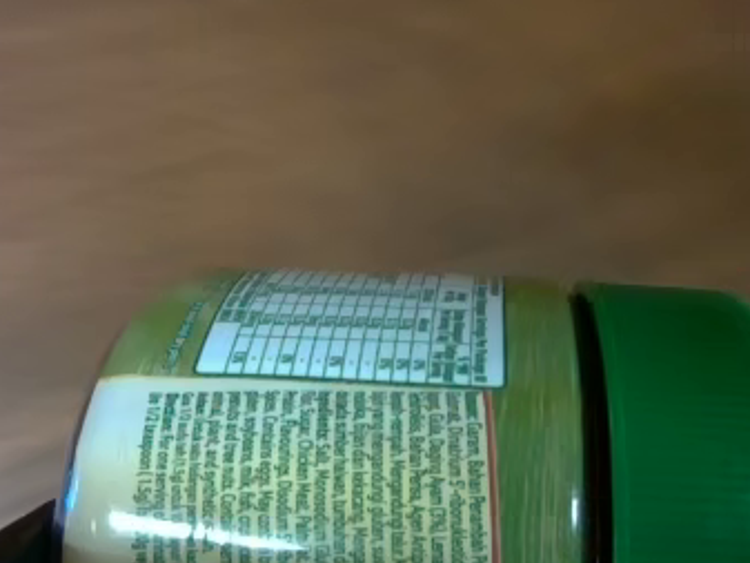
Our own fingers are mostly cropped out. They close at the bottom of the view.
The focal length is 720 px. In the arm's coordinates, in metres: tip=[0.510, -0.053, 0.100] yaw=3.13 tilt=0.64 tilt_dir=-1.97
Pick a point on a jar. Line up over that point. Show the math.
Jar: at (417, 477)
Spot straight below the gripper: (299, 459)
Gap right in the picture ≈ -0.006 m, after correcting for the viewing angle (in raw pixels, the point is right of the landing spot)
Gap up in the picture ≈ 0.010 m, after correcting for the viewing angle (in raw pixels, the point is below the landing spot)
Picture right, in the arm's axes = (cos(yaw), sin(yaw)) = (cos(3.13), sin(3.13)) = (-1.000, 0.012)
Picture up, in the arm's axes = (-sin(yaw), cos(yaw)) = (-0.012, -1.000)
Move = gap right × picture right + gap up × picture up = -0.006 × (-1.000, 0.012) + 0.010 × (-0.012, -1.000) = (0.006, -0.010) m
New position = tip + move = (0.510, -0.053) + (0.006, -0.010) = (0.516, -0.063) m
Distance to move = √(0.006² + (-0.010)²) = 0.012 m
Lined up to begin with (within 0.02 m)? 0.012 < 0.02, so yes
